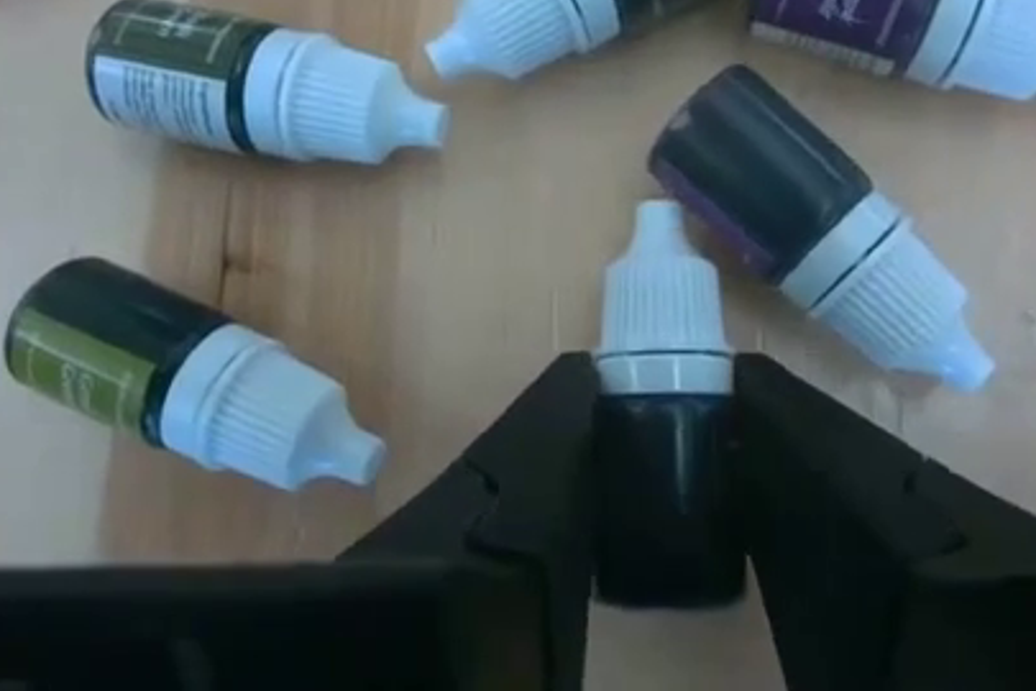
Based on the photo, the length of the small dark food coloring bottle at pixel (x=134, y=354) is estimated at 2 inches.
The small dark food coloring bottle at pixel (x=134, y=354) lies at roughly 4 inches from the camera.
